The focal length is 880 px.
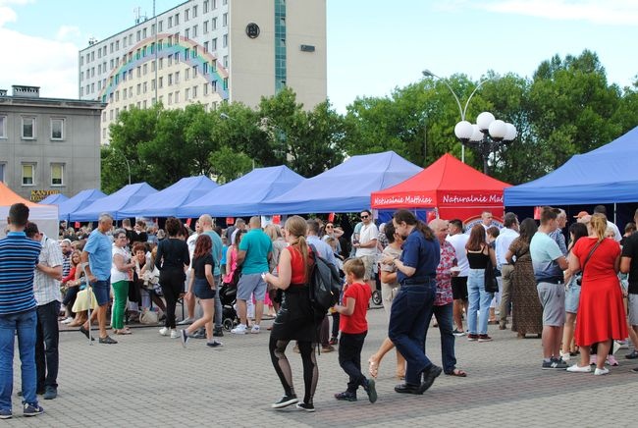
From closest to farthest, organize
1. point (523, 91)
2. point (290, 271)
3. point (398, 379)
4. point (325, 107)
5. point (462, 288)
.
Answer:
point (290, 271)
point (398, 379)
point (462, 288)
point (325, 107)
point (523, 91)

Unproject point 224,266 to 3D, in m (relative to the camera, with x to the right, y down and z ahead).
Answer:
(-1.94, 1.08, 18.12)

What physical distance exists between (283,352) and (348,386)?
915 mm

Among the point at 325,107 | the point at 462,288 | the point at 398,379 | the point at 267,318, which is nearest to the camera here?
the point at 398,379

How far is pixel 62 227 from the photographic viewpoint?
3478 centimetres

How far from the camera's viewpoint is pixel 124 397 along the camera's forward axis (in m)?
9.18

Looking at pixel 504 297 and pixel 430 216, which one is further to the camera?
pixel 430 216

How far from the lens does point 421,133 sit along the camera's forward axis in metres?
66.9

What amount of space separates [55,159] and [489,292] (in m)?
59.4

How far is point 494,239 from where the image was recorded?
52.1 feet

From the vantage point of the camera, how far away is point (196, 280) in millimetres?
13430

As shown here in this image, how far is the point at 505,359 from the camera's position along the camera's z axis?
11.6m

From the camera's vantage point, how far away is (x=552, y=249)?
33.7 ft

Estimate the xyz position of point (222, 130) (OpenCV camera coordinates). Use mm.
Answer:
(-5760, -5000, 52594)

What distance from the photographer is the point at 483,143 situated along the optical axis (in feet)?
72.1

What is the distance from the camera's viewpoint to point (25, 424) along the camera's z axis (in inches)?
307

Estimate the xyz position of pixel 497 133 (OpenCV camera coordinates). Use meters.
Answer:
(4.17, -1.87, 20.69)

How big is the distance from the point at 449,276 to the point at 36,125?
6156 centimetres

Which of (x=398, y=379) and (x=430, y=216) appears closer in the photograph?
(x=398, y=379)

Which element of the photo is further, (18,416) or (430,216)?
(430,216)

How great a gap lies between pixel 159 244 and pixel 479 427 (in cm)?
836

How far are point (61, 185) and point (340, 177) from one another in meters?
48.1

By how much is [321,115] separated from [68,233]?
2489cm
